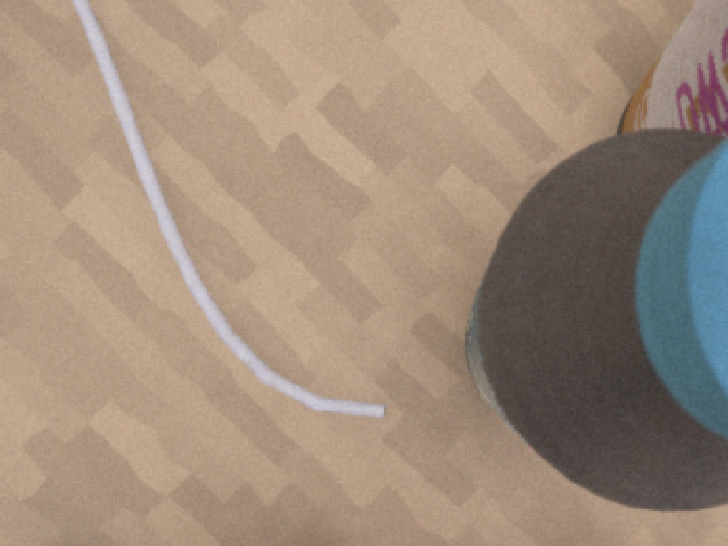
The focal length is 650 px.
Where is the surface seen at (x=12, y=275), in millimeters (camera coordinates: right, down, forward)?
(-92, 3, 207)

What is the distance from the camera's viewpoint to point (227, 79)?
0.208m

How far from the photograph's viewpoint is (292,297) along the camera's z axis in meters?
0.196

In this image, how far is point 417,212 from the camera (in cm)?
19.5

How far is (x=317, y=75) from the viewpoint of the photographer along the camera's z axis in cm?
20.5

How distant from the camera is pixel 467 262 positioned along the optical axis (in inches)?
7.53

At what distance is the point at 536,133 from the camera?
0.637 ft

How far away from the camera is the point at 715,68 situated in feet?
0.368

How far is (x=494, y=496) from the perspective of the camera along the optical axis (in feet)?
0.593

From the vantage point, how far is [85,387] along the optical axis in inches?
7.89
